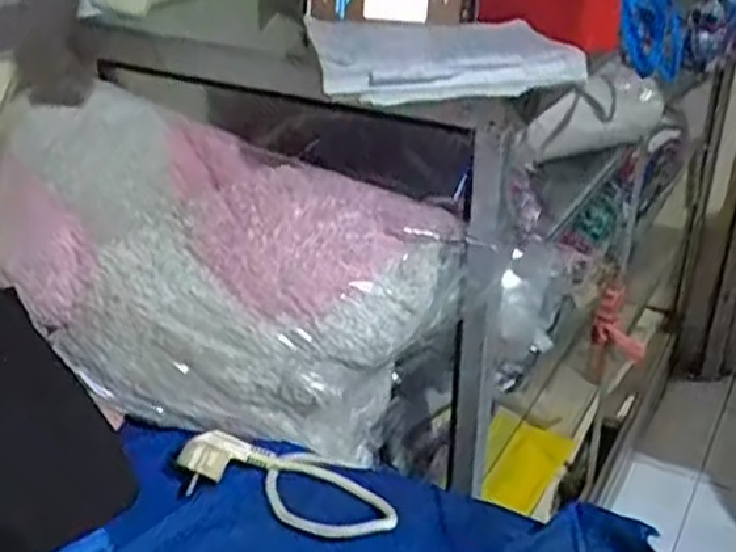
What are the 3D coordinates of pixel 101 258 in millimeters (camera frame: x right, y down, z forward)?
(-211, -13, 733)

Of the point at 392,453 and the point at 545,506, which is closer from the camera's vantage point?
the point at 392,453

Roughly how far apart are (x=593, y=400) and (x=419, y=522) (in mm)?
1211

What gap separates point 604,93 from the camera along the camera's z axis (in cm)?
129.1

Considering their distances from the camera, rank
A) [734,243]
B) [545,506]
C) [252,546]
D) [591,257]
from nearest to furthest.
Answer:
[252,546], [591,257], [545,506], [734,243]

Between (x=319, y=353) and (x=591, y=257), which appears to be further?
(x=591, y=257)

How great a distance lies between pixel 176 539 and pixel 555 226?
90.0 centimetres

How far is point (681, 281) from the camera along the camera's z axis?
7.729ft

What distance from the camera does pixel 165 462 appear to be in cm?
71.8

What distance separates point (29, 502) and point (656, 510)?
1.717 meters

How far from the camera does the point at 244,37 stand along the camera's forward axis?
4.281ft

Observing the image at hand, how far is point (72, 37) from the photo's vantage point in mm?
887

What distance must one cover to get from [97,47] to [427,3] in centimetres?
32.3

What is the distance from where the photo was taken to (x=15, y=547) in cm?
59.9

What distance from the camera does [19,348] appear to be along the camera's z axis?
27.12 inches

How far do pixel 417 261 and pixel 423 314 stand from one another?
0.141 ft

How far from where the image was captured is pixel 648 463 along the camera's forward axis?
200.1cm

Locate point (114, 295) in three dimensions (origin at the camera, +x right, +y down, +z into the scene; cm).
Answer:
(-19.8, 1.5, 72.6)

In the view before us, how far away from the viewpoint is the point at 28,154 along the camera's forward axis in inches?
29.80

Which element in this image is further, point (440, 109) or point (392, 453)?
point (392, 453)

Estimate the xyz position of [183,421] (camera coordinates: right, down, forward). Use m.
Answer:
(-0.150, 0.119, 0.750)

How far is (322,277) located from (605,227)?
39.86 inches

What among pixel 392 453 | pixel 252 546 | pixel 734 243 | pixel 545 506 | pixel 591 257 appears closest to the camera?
pixel 252 546
